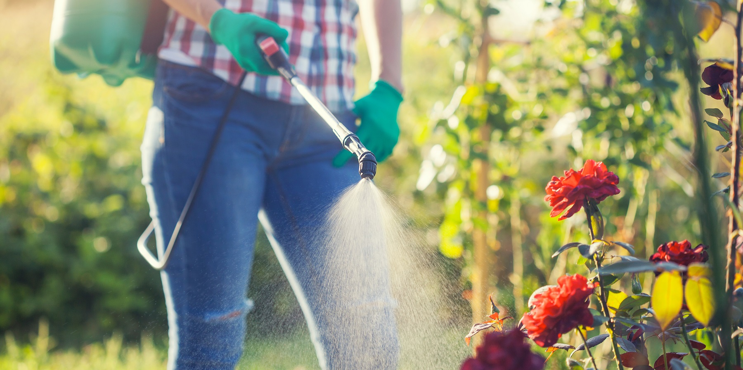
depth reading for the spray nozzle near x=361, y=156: 3.5 feet
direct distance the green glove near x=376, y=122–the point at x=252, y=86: 0.8 feet
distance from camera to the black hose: 4.1 feet
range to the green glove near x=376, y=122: 4.6 feet
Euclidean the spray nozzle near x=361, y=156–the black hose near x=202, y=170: 1.1 feet
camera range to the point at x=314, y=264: 4.2 feet
